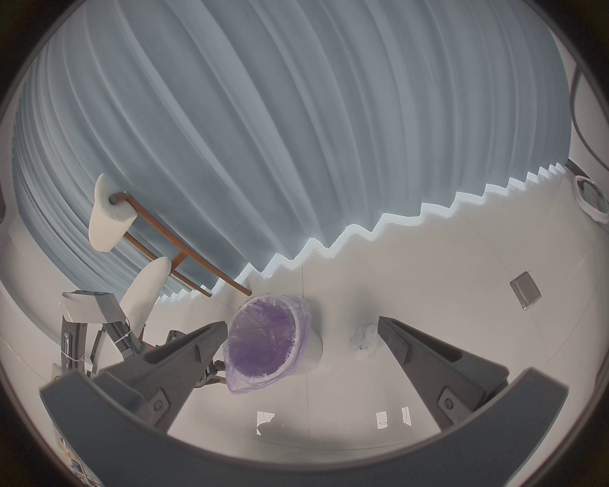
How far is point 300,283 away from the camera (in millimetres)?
712

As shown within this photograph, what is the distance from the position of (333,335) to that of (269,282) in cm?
39.6

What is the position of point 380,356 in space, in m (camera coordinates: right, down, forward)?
(0.230, 0.342, 0.410)

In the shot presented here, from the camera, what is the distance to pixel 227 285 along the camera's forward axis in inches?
34.34

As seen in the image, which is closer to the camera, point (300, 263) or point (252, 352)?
point (252, 352)

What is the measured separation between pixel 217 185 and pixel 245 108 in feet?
1.000

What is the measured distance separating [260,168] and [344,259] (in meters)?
0.501

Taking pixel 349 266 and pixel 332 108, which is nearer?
pixel 332 108

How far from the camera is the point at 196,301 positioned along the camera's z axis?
2.949ft

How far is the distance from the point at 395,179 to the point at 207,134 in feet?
2.195

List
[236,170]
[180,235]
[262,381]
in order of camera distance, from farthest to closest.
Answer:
[180,235]
[236,170]
[262,381]

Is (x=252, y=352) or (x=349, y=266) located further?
(x=349, y=266)

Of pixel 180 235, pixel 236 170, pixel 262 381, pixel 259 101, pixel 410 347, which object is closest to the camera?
pixel 410 347

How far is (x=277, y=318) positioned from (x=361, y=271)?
0.375m

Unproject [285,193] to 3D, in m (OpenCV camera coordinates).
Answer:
(-0.074, -0.197, 0.627)

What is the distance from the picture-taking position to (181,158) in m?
0.456

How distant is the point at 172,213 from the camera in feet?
1.928

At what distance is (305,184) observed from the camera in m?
0.546

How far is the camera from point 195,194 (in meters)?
0.541

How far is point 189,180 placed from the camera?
0.506m

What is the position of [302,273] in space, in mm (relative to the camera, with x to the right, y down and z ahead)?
(-8, 137, 744)

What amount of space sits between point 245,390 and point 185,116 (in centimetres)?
72.0

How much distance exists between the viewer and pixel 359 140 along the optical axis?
1.501 feet
